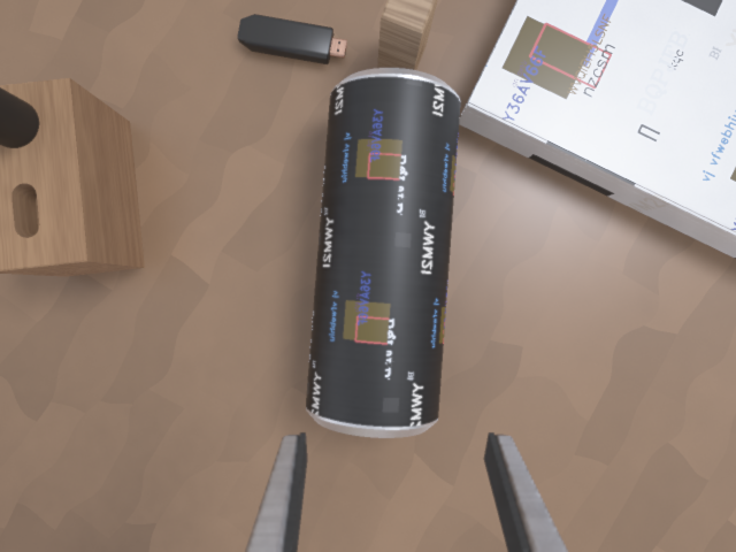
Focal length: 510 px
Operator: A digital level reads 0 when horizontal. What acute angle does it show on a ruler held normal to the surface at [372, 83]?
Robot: 69°
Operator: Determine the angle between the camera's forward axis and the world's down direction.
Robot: 2°
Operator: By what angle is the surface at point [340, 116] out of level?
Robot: 51°
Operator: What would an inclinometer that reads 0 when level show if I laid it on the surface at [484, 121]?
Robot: 90°
